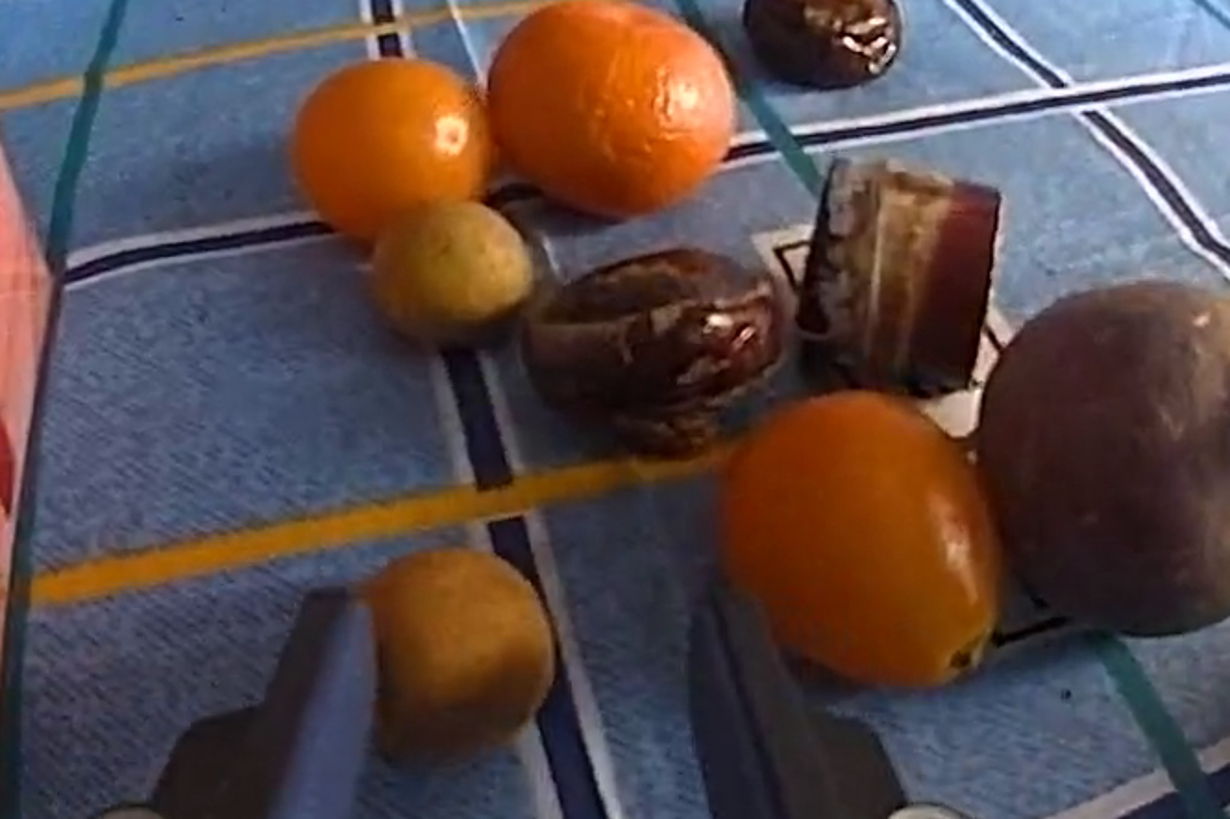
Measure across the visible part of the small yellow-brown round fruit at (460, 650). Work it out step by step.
Actual span ≈ 2.6 cm
Edge pixels: (451, 549), (471, 755)
Apparent span = √((471 − 451)² + (755 − 549)²) = 207 px
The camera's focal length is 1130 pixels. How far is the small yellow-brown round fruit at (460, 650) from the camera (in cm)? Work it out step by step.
Distance from the camera = focal length × actual span / apparent span = 1130 × 2.6 / 207 = 14.2 cm
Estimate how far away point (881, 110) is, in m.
0.245
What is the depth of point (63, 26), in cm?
30.0
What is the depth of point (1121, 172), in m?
0.222
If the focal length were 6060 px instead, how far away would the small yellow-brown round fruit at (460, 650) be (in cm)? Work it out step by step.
Distance from the camera = focal length × actual span / apparent span = 6060 × 2.6 / 207 = 76.1 cm
